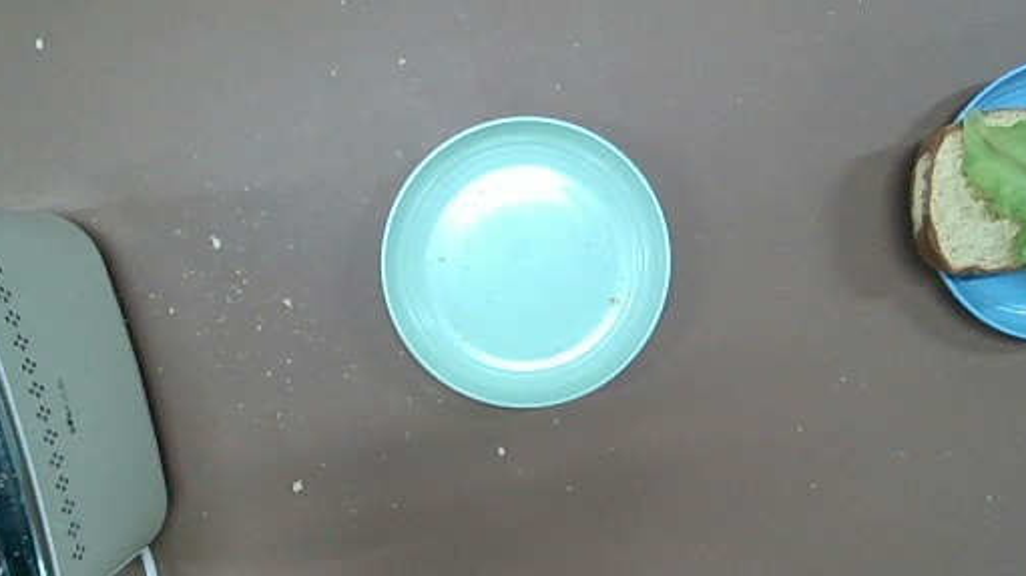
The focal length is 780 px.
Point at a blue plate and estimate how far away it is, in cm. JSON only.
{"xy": [525, 249], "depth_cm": 55.3}
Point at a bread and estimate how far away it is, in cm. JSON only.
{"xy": [962, 239], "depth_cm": 52.2}
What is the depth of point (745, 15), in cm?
54.4
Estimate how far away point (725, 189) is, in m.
0.56
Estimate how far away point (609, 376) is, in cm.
55.2
